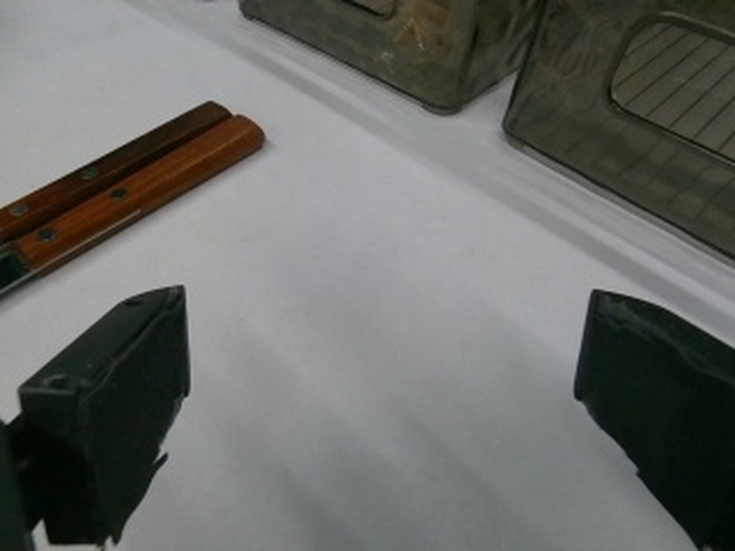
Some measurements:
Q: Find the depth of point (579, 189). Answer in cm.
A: 19.5 cm
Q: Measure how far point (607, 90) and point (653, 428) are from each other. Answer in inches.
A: 5.0 in
